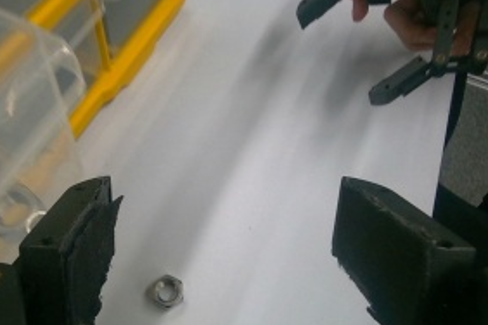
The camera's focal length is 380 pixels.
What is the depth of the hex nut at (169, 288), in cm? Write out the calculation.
True size ≈ 2.3 cm
Opposite edges: (154, 304), (178, 280)
Size in the image = √((178 - 154)² + (304 - 280)²) = 34 px
Depth = focal length × true size / size in the image = 380 × 2.3 / 34 = 25.7 cm
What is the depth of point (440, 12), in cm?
25.8
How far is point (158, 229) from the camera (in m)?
0.284
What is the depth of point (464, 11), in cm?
25.9
